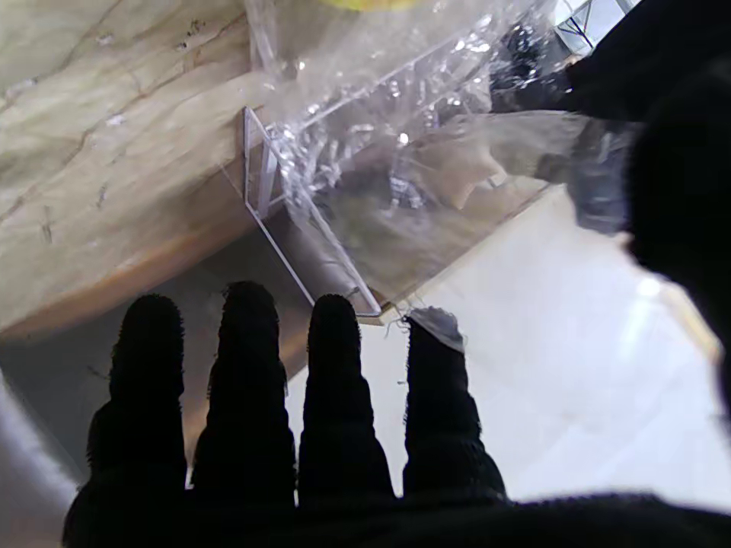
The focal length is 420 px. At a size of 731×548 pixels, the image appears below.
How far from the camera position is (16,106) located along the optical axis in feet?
0.504

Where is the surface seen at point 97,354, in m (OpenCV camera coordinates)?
(-0.286, 0.086, 0.414)

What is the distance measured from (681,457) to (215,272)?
2.958ft

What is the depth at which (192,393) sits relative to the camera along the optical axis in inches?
17.36

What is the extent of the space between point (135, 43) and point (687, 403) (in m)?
1.091

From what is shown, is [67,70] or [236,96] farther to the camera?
[236,96]

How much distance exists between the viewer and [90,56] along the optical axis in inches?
6.15

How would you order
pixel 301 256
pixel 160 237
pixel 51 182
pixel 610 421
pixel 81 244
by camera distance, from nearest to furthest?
pixel 51 182 → pixel 81 244 → pixel 160 237 → pixel 301 256 → pixel 610 421

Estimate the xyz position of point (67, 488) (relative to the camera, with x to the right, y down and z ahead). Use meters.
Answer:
(-0.275, 0.199, 0.352)

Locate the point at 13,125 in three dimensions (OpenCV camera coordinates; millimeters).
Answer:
(-151, -64, 160)

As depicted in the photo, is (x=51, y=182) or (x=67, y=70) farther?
(x=51, y=182)

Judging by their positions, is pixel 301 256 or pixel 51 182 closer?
pixel 51 182

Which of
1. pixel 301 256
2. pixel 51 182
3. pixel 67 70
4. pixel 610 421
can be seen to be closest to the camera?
pixel 67 70

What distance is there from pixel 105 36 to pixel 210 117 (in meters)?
0.120

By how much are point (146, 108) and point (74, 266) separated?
8.87 inches

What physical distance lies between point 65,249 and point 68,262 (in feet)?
0.119

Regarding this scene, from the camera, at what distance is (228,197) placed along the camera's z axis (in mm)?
466

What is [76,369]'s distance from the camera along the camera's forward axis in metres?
0.398

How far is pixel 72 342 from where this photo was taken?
407 millimetres

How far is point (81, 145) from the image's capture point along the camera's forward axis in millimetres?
205

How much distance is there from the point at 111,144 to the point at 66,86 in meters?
0.065

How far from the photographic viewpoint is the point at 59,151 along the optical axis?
0.646ft

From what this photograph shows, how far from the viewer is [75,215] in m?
0.269
